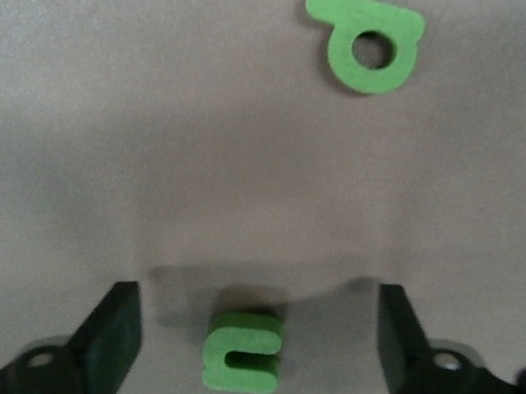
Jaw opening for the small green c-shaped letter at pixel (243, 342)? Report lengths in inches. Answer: 0.9 inches
